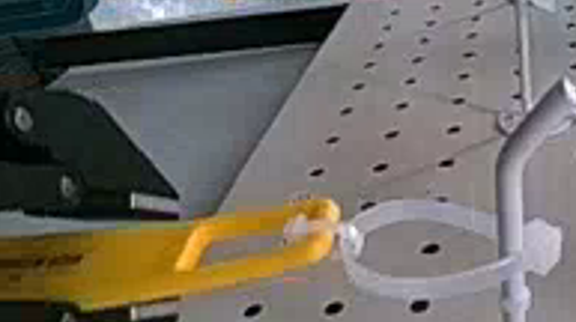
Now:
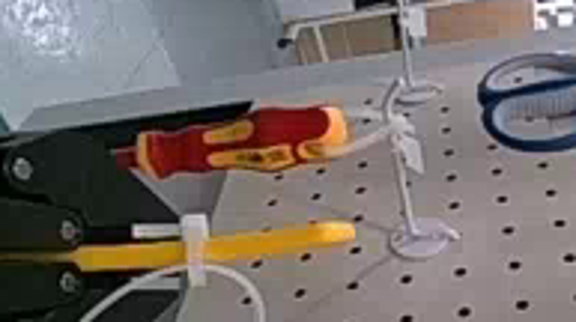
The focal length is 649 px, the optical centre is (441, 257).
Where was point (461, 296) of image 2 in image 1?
out of view
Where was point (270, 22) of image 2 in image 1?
hidden
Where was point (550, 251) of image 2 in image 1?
out of view
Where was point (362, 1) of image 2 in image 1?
hidden
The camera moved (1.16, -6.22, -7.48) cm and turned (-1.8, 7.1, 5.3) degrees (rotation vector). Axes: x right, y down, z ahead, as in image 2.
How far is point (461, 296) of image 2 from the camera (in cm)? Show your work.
In image 1: out of view, so can't triangulate
Estimated depth ≈ 32.9 cm
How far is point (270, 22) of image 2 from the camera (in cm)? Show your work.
In image 1: hidden, so can't triangulate
Estimated depth ≈ 449.2 cm
